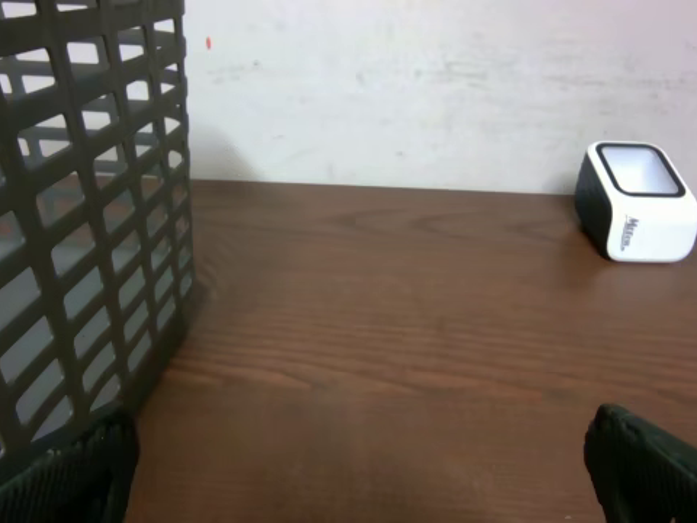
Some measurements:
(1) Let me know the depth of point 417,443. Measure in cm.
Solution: 28.6 cm
